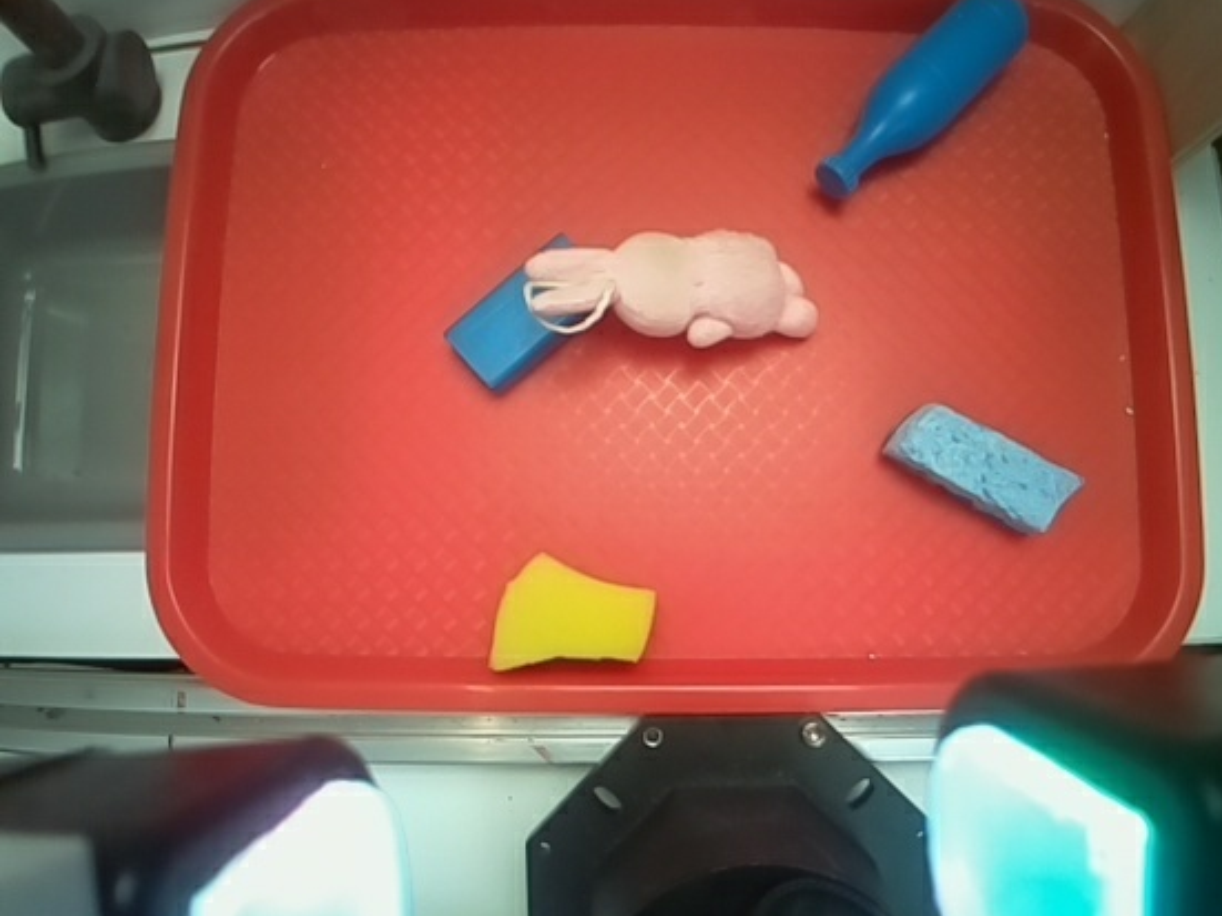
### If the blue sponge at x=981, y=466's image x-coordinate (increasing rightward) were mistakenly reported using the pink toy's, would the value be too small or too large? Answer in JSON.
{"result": "too small"}

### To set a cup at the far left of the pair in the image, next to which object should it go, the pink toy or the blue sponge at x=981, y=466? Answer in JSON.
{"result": "the pink toy"}

